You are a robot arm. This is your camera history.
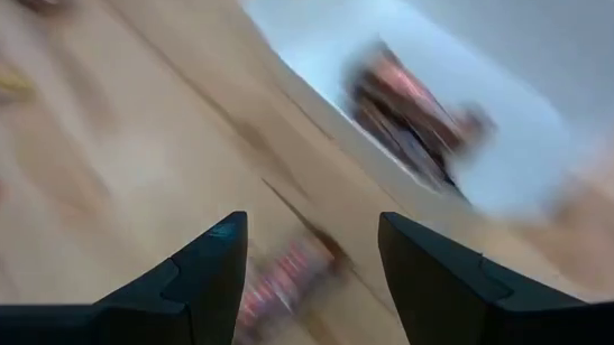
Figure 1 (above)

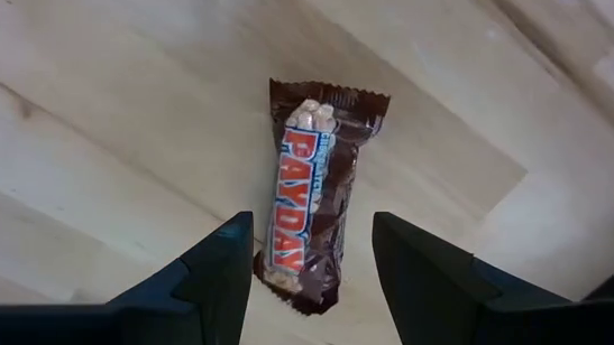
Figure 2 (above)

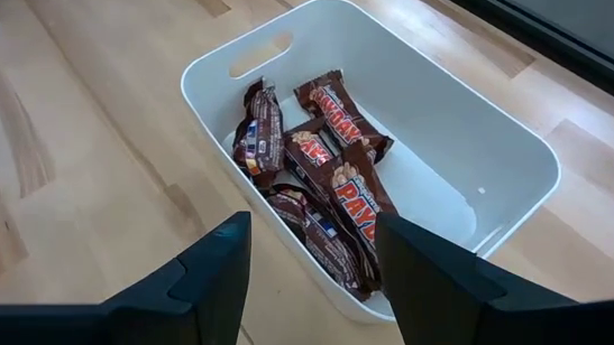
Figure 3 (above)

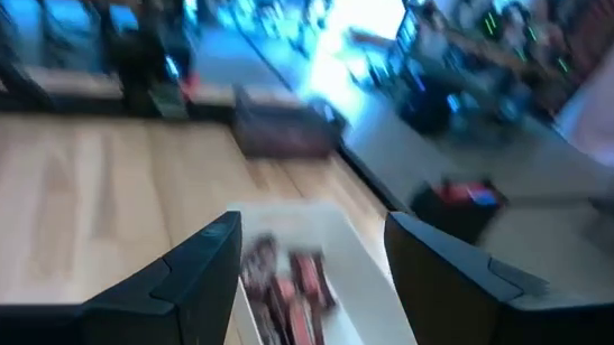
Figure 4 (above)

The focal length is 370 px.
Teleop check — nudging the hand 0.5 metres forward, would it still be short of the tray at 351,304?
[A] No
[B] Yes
[A] No
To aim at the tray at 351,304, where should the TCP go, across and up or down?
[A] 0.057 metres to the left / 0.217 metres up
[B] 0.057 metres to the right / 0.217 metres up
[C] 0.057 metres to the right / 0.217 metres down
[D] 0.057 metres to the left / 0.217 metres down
[C] 0.057 metres to the right / 0.217 metres down
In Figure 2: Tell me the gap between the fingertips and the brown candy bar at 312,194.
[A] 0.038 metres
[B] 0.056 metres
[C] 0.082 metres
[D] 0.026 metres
[D] 0.026 metres
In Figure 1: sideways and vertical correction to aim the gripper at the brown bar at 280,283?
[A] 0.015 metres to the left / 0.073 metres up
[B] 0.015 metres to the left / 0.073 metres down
[B] 0.015 metres to the left / 0.073 metres down
